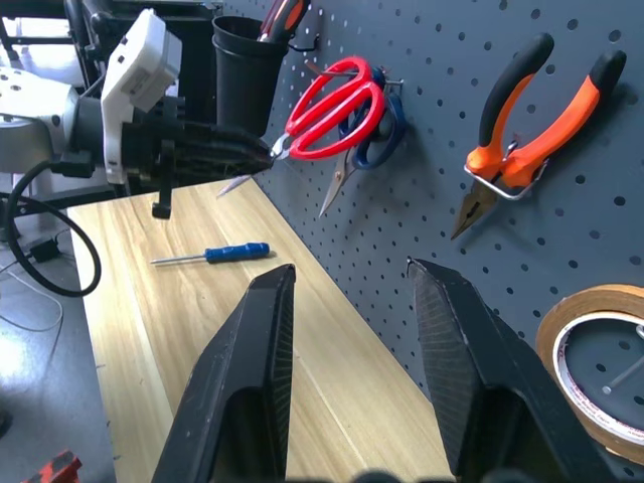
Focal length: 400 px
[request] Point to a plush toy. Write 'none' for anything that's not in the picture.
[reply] none
[request] Give the pixel coordinates of the blue-handled screwdriver. Write 'none' for anything that's not in the picture.
[reply] (211, 253)
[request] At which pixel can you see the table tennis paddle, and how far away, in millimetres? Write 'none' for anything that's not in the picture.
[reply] none
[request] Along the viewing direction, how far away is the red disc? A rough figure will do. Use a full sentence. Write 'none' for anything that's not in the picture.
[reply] none
